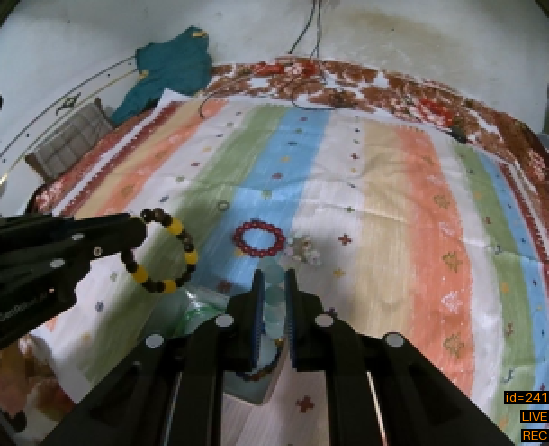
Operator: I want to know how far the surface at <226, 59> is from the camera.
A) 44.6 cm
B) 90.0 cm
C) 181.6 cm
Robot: B) 90.0 cm
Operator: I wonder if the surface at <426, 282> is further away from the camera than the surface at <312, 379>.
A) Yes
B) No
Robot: A) Yes
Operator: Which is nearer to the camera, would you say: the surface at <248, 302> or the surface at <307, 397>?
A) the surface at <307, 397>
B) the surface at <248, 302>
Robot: B) the surface at <248, 302>
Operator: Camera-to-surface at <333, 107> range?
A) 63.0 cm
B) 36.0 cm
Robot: A) 63.0 cm
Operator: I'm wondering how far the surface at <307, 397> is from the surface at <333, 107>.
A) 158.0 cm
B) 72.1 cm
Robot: B) 72.1 cm
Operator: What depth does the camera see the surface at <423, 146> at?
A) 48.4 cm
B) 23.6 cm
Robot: A) 48.4 cm
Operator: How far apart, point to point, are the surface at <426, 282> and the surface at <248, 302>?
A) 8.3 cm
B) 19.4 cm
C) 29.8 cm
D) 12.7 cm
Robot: C) 29.8 cm
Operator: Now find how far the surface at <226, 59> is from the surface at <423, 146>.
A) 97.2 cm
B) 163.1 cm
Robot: A) 97.2 cm
